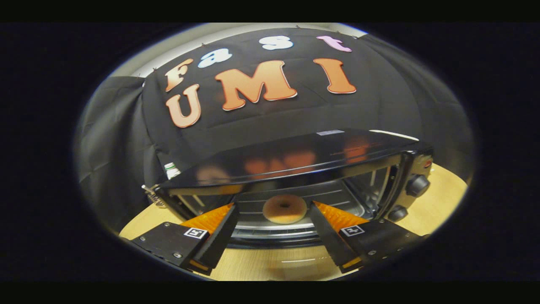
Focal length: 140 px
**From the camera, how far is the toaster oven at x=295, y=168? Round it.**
Approx. 12 centimetres

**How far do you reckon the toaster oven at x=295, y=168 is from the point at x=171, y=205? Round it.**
Approx. 17 centimetres

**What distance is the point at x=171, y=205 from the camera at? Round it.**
Approx. 14 centimetres

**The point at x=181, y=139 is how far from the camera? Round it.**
Approx. 72 centimetres

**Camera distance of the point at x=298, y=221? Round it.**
Approx. 18 centimetres

